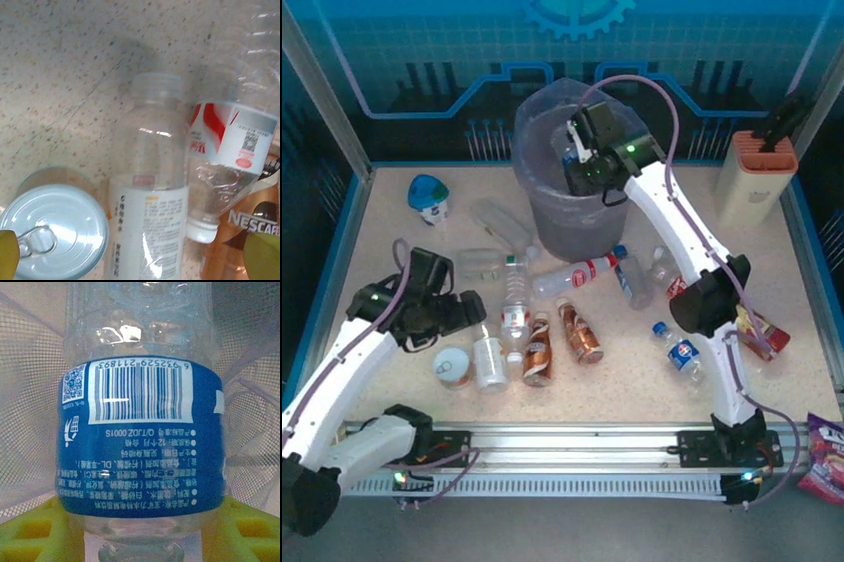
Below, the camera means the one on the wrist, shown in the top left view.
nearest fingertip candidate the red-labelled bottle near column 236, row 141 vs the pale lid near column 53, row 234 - the pale lid
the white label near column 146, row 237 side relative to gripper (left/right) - right
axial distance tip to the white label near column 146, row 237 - 6.6 cm
